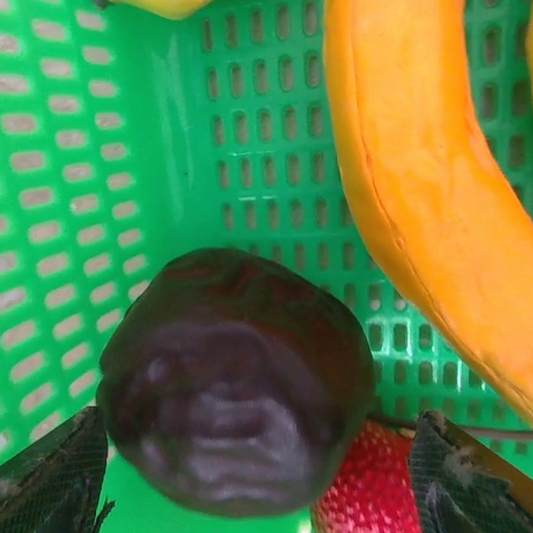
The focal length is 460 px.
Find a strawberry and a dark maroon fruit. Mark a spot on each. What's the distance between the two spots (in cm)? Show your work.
Strawberry: at (366, 516), depth ≈ 11.6 cm
Dark maroon fruit: at (234, 395), depth ≈ 8.5 cm
Difference in the image plane ≈ 5.0 cm
Depth difference = 11.6 - 8.5 = 3.1 cm
Straight-line distance = sqrt(difference in the image plane^2 + depth difference^2) = sqrt(5.0^2 + 3.1^2) = 5.9 cm
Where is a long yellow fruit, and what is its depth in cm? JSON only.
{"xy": [443, 223], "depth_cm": 8.4}
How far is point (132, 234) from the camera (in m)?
0.119
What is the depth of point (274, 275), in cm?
10.4
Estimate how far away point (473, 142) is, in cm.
8.2
